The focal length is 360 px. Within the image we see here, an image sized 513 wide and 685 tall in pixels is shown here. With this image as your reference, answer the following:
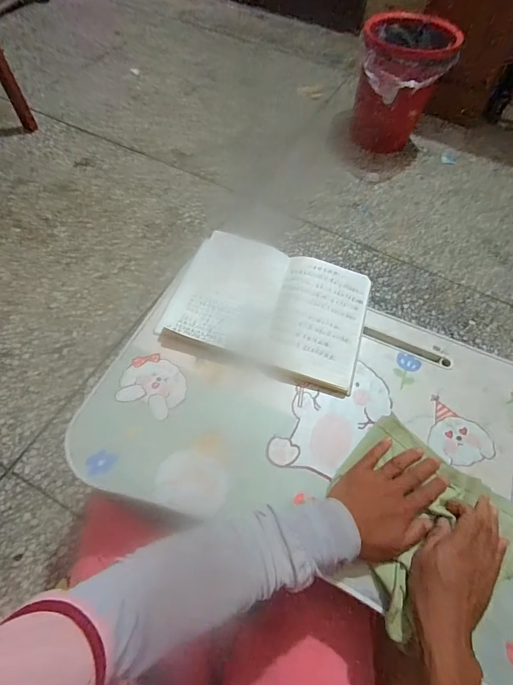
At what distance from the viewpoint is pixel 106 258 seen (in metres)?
0.878

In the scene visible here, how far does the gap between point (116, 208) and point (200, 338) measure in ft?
2.114

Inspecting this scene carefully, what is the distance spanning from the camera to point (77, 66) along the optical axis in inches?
47.85

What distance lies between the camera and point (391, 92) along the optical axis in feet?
3.046

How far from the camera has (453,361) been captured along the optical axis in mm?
521

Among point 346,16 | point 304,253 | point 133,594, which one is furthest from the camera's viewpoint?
point 346,16

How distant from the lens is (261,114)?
113.4cm

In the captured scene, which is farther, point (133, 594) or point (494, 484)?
point (494, 484)

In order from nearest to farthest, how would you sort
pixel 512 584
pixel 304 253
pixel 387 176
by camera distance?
pixel 512 584 → pixel 304 253 → pixel 387 176

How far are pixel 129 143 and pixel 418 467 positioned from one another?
3.728 feet

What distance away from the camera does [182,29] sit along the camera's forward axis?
134.0 centimetres

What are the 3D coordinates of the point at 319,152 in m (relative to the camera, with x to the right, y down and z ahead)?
(0.186, -0.563, 1.061)

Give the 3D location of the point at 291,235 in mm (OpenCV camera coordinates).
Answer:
(91, -281, 938)

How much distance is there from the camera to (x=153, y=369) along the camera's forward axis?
19.13 inches

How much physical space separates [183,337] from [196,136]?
885mm

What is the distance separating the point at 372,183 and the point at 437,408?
77.5cm

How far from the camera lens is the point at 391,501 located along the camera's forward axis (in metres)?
0.416

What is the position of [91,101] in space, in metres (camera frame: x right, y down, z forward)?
(-0.525, -0.764, 1.137)

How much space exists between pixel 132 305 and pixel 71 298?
13.8 centimetres

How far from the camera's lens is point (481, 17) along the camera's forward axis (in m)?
0.990

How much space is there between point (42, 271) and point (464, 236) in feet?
3.515

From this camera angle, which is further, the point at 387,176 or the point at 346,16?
the point at 346,16
